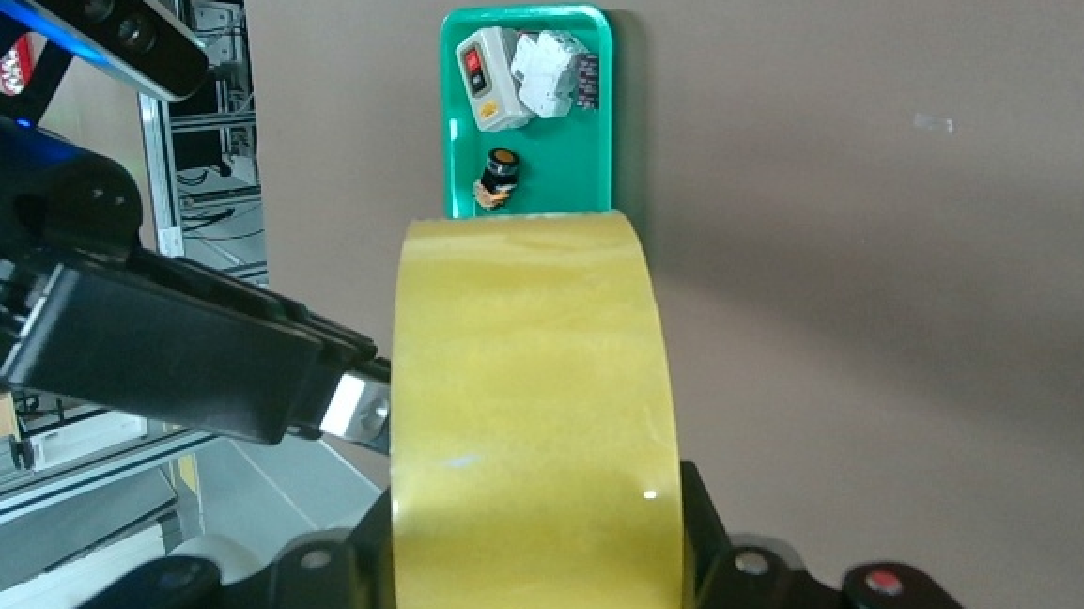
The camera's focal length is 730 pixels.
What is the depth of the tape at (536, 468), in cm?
12.7
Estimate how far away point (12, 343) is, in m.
0.17
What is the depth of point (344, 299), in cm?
117.7
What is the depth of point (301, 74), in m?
1.14
